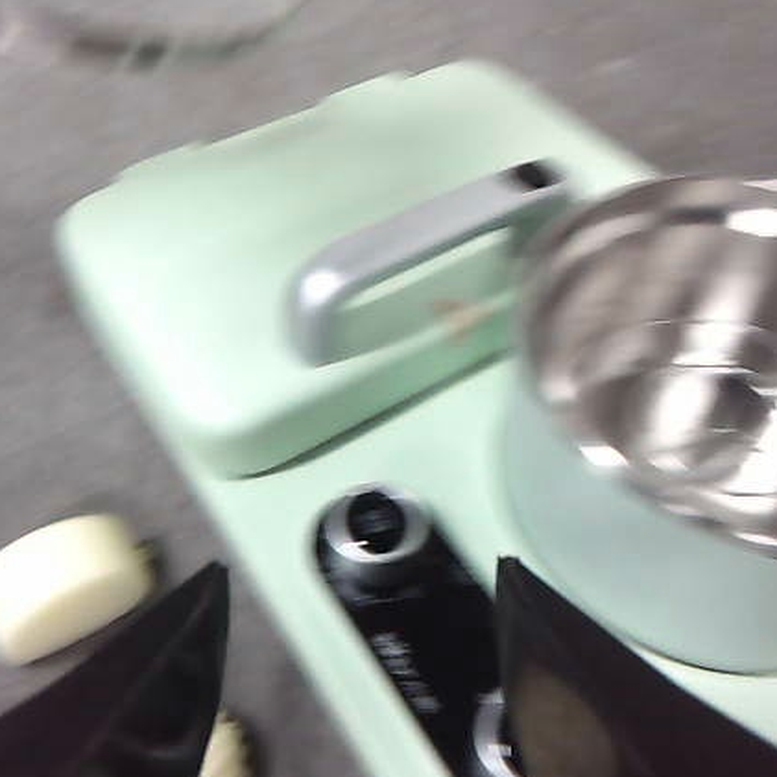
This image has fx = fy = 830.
Operator: Suppose the picture is rotated 270 degrees clockwise. Is the smooth bun located at 63,585 then in the top or bottom half?
Robot: bottom
Operator: From the camera's view, which way should the gripper move to reach the smooth bun located at 63,585: left or right?
Robot: left
